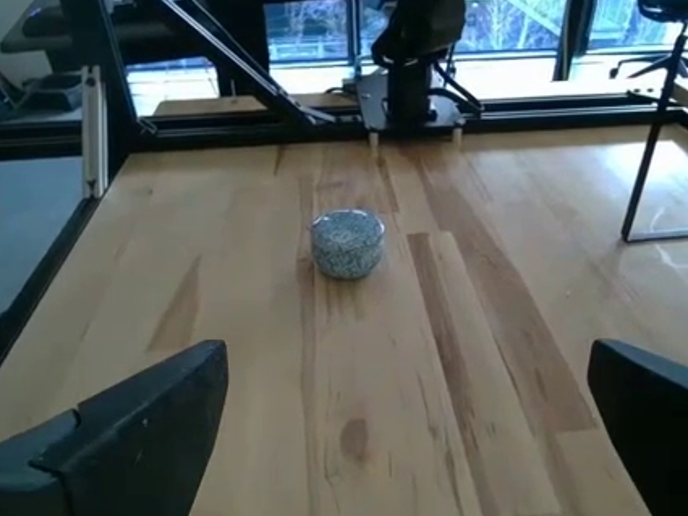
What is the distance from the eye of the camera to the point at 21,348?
15.68 inches

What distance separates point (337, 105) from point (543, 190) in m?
0.32

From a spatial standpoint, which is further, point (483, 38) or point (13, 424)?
point (483, 38)

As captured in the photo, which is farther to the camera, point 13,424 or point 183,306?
point 183,306

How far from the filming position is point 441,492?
11.24 inches

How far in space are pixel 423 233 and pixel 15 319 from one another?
35.2 centimetres

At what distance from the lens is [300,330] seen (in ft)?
1.31

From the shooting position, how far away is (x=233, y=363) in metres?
0.38

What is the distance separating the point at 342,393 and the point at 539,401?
130 mm

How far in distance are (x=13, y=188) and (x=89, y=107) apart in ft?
0.41

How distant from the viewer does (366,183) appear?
1.915ft

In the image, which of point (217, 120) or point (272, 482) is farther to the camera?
point (217, 120)

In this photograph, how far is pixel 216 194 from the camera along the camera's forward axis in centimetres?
57.8

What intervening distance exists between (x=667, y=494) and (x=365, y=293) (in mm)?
354

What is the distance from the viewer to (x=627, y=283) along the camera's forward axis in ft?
1.40

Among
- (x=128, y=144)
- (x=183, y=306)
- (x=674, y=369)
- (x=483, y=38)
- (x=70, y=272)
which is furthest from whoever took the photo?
(x=483, y=38)

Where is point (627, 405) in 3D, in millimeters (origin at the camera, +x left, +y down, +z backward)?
(-51, 26, -90)

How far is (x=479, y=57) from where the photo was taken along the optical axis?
342.4 cm

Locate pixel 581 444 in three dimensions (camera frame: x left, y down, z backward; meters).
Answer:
(-0.144, 0.113, -0.306)

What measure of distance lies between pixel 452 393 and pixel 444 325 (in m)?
0.07

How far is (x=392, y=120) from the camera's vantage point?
66.2 cm

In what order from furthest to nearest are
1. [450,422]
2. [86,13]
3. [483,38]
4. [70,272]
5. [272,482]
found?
[483,38] > [86,13] > [70,272] > [450,422] > [272,482]

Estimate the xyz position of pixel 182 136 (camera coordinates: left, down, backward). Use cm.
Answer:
(20.2, -15.2, -67.2)
